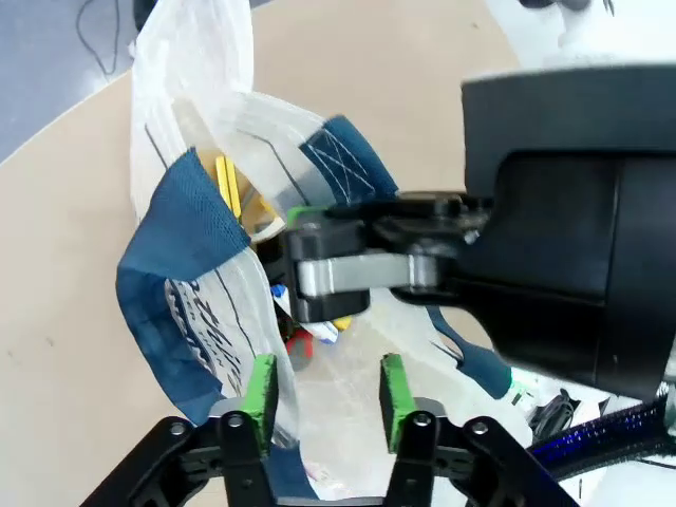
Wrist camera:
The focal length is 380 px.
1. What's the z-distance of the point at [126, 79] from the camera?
I'd estimate 335 millimetres.
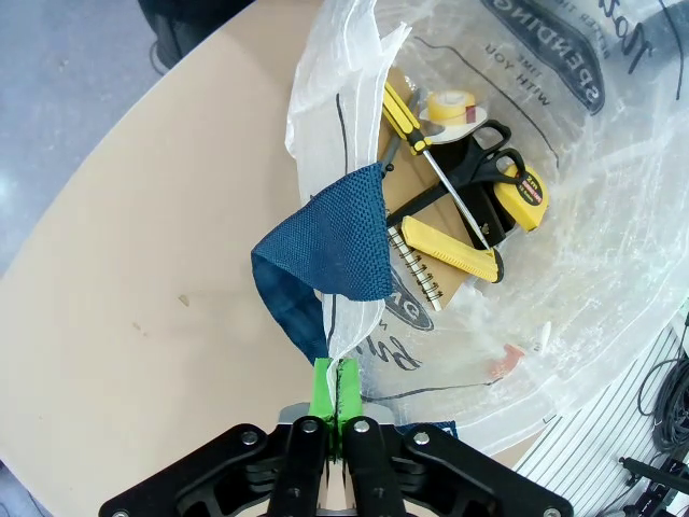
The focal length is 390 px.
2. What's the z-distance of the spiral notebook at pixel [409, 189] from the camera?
I'd estimate 309 millimetres.
